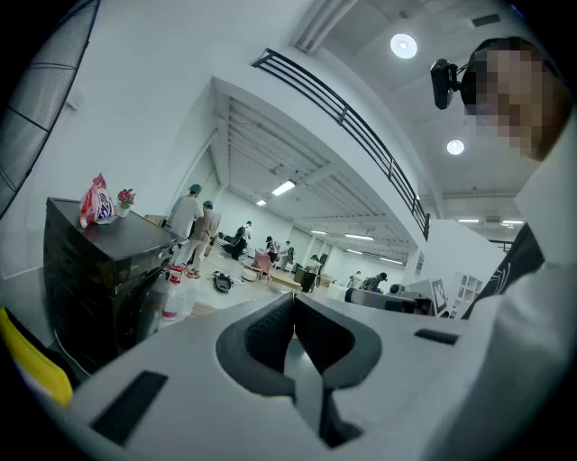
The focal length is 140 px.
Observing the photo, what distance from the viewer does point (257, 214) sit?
5.101m

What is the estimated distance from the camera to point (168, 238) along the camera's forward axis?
23.98 inches

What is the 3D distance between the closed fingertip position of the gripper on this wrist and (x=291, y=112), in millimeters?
1780

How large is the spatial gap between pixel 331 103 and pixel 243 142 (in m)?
1.806

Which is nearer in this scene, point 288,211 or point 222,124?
point 222,124

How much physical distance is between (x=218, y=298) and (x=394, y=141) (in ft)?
16.982

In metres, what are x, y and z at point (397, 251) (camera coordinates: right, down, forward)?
(3.894, 0.901, 4.208)

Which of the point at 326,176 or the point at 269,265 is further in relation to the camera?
the point at 269,265

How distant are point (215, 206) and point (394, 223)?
213.68 inches

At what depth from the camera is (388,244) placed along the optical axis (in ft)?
12.853

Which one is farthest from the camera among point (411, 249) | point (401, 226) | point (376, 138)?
point (411, 249)

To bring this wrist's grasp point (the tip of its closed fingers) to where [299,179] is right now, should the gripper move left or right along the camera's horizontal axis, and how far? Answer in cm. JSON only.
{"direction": "right", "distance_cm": 19.2}

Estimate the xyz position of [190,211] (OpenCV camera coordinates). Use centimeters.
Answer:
(-167.7, -27.0, 197.5)

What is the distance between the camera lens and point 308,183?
2734mm

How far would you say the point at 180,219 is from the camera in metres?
1.882

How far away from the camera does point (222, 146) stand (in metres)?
2.579

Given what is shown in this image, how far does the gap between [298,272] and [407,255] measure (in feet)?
13.582

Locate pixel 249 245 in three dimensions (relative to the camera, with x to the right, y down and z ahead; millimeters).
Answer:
(-1572, 691, 5005)

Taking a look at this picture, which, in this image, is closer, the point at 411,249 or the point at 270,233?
the point at 411,249

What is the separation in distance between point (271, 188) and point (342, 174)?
259.1 cm

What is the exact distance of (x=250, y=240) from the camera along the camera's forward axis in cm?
500.8

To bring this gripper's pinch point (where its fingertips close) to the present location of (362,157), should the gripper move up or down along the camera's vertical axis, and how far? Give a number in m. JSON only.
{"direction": "up", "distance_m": 1.095}

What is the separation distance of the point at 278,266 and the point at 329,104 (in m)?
4.931

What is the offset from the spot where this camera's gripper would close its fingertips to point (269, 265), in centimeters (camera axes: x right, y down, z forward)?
(-65.7, 109.1, 386.0)

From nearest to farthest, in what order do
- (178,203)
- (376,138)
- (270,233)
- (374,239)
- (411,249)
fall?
1. (178,203)
2. (376,138)
3. (411,249)
4. (374,239)
5. (270,233)

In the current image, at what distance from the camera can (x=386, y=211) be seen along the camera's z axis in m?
2.284

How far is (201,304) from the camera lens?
5.305 feet
